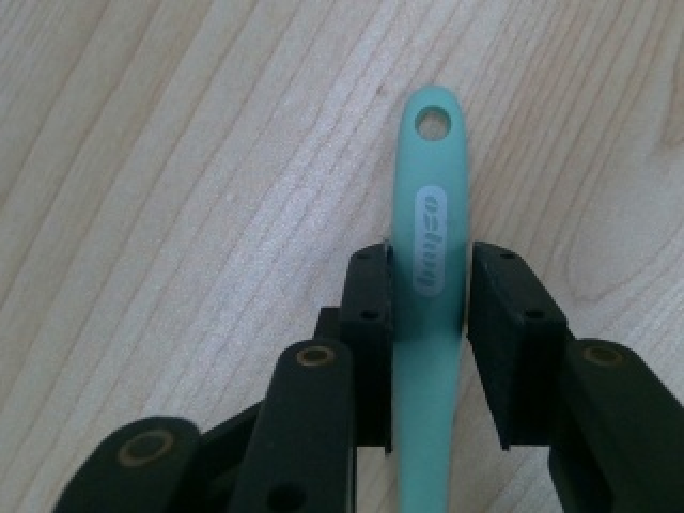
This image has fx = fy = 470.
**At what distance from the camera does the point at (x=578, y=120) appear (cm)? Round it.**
10 cm.

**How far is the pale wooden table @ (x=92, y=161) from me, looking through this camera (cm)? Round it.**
12 cm.

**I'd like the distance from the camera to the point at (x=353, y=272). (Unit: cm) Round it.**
9 cm.

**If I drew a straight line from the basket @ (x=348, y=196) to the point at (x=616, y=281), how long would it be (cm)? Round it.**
I'd need a view that shows the basket, and this one doesn't.

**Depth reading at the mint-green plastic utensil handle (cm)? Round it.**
9 cm.

